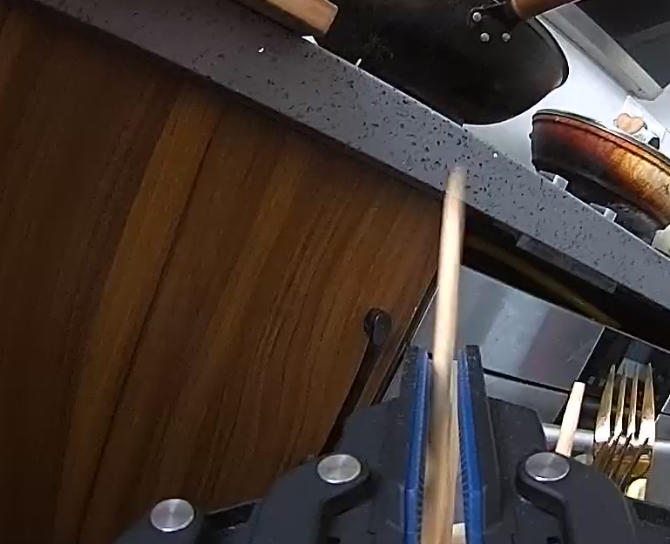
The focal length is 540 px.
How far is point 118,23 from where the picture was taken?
0.817 feet

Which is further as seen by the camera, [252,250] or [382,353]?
[382,353]

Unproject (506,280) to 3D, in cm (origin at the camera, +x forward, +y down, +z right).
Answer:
(42.5, 0.8, 14.0)

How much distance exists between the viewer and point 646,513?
0.07 meters

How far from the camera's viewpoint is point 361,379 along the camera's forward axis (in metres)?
0.37

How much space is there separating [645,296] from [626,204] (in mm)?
345

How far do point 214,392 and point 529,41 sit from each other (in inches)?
17.66

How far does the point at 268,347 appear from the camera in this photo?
36.7 cm

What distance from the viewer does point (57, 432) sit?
1.109ft

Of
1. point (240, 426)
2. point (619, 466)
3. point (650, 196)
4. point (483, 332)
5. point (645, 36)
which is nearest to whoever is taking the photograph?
point (619, 466)

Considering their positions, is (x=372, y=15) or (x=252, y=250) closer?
(x=252, y=250)

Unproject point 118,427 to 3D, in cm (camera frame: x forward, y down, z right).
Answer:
(35.2, 11.1, -15.9)

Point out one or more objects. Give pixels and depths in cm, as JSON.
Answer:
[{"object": "wooden chopstick", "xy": [446, 327], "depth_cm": 12.7}, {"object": "brown pan", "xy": [612, 169], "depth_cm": 70.5}, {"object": "black wok", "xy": [438, 30], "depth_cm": 49.1}]

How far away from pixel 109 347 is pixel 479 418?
0.30m

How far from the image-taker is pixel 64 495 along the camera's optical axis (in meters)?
0.35

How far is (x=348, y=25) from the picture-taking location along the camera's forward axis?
21.24 inches

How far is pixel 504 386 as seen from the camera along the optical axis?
451 millimetres

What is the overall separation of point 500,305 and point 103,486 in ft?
1.15
